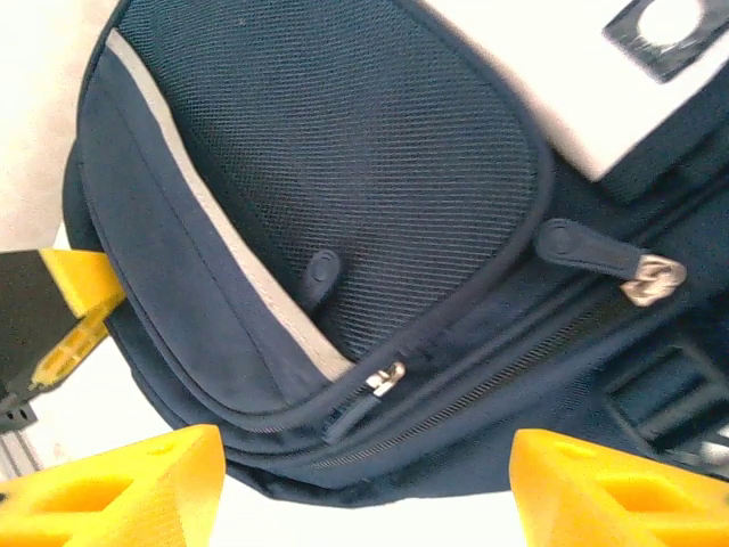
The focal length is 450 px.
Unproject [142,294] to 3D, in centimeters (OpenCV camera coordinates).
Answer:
(-9.4, 0.7, 19.1)

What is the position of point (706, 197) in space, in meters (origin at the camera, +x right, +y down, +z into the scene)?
(0.098, -0.023, 0.127)

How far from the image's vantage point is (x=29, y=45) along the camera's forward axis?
0.463 m

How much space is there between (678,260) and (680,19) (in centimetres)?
6.8

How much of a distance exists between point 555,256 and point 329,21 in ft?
0.405

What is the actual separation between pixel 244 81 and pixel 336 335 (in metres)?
0.120

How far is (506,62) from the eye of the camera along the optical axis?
0.151m

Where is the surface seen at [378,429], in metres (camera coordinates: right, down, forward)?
(0.005, 0.052, 0.154)

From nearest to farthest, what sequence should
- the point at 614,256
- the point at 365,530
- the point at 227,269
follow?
the point at 614,256, the point at 227,269, the point at 365,530

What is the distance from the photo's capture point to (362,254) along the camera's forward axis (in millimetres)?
152

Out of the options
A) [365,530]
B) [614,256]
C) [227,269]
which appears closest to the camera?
[614,256]

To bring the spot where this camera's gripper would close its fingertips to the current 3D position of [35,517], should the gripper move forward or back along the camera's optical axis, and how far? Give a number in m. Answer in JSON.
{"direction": "back", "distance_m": 0.034}

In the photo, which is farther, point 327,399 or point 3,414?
point 3,414

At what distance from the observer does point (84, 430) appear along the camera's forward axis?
0.424 m

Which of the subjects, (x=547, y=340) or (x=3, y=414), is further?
(x=3, y=414)

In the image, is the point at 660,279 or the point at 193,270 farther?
the point at 193,270

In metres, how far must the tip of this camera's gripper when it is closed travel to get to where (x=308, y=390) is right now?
0.057

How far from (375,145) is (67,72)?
0.509 metres

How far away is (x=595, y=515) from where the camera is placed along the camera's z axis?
2.41 inches

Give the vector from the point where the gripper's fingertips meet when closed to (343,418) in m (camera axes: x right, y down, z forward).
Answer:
(-0.008, 0.012, 0.057)

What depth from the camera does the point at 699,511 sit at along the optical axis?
0.061 metres

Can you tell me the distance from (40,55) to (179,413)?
0.482 m

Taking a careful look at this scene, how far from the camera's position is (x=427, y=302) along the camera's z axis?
138mm

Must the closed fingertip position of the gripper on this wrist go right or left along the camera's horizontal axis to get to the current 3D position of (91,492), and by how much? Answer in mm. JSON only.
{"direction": "left", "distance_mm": 45}

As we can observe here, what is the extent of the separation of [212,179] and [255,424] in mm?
102

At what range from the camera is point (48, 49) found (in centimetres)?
47.6

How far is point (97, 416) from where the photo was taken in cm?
41.4
